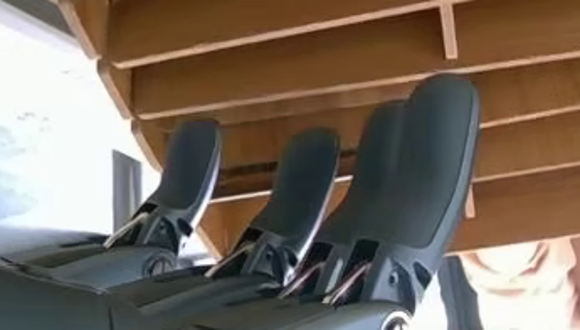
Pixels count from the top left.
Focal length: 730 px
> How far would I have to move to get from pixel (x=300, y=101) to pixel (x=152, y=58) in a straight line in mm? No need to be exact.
52 mm
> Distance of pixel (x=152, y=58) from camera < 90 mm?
No
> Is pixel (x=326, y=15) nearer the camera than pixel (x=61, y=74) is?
Yes
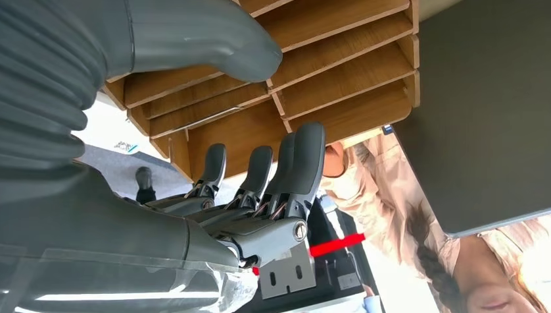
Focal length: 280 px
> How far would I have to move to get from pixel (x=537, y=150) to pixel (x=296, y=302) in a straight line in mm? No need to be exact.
947 mm
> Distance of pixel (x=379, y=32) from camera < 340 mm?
Yes
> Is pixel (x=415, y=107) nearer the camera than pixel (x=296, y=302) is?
Yes
